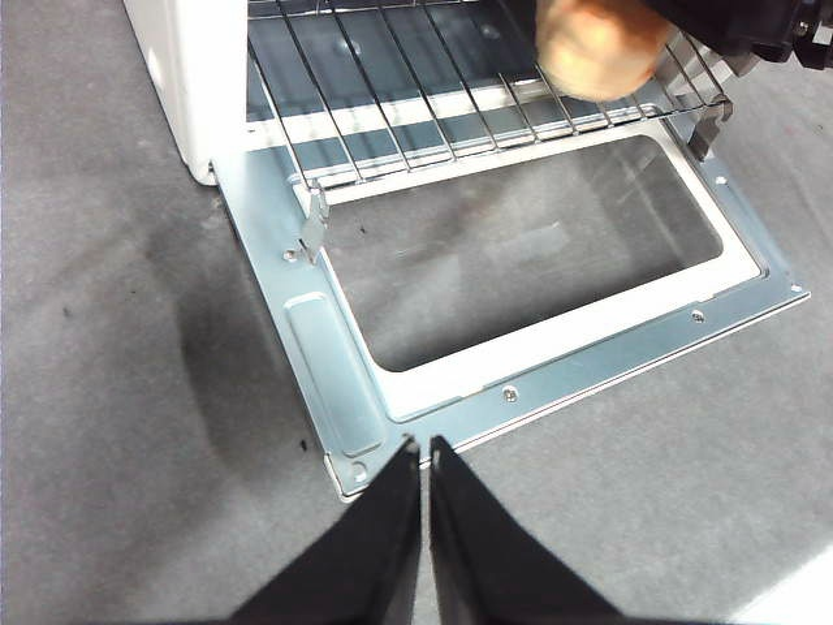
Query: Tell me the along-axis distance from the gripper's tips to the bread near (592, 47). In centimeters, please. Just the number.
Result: 20.8
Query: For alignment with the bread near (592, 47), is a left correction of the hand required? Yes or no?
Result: No.
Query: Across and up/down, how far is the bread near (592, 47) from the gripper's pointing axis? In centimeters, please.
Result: 8.3 right / 9.2 up
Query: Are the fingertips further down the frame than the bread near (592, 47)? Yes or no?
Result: Yes.
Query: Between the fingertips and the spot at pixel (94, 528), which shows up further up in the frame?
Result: The fingertips.
